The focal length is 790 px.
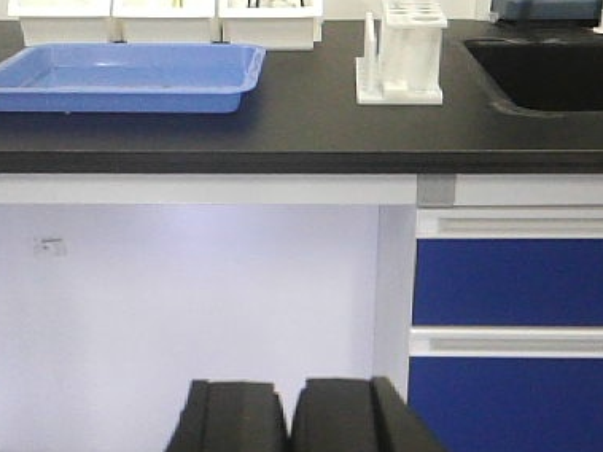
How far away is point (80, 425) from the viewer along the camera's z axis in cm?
137.9

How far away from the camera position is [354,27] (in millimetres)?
1371

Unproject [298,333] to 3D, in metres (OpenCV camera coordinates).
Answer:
(-0.006, 0.179, 1.302)

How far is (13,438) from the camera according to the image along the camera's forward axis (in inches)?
54.82

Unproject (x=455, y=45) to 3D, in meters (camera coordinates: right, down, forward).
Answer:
(0.237, -0.278, 1.219)

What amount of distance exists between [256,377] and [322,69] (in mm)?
561

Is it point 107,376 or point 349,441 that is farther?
point 107,376

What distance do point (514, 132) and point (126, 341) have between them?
0.761 metres

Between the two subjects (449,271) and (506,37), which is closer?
(449,271)

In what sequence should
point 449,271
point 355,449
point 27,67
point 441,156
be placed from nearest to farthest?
point 355,449 < point 441,156 < point 449,271 < point 27,67

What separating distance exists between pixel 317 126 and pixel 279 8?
37.9 cm

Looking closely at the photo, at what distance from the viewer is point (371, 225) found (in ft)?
4.009

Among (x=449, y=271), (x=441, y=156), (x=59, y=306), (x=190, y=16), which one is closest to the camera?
(x=441, y=156)

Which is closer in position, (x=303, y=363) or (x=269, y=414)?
(x=269, y=414)

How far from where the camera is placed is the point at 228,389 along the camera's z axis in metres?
0.110

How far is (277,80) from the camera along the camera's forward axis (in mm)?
1039

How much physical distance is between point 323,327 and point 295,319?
0.049 m

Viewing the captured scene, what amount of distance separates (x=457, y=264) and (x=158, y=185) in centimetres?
32.9

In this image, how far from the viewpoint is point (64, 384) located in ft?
4.412

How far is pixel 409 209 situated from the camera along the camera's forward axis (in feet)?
2.849

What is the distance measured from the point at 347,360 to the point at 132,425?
1.302ft

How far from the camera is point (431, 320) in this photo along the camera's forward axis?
0.876 m

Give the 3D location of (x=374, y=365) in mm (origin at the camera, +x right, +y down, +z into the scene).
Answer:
(118, 227, 1280)
